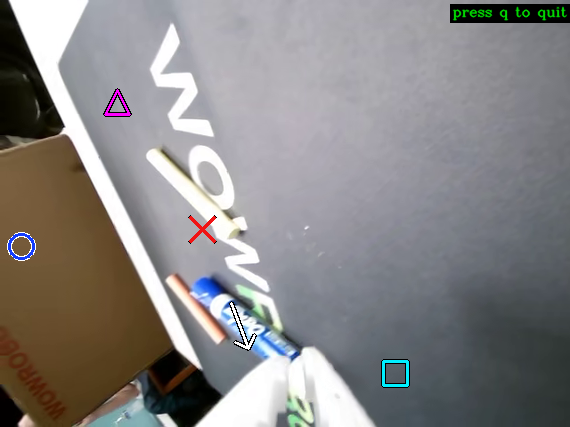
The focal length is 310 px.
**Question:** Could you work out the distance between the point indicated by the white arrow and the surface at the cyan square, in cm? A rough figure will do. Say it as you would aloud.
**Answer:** fifteen centimetres

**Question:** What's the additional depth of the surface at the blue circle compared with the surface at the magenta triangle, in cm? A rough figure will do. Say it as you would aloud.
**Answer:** twenty centimetres

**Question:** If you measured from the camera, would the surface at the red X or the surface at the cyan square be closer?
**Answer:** the surface at the cyan square

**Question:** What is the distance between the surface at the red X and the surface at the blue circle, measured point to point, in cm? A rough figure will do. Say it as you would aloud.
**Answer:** thirty-six centimetres

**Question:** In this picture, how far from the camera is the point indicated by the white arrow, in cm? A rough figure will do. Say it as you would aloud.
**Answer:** twenty-six centimetres

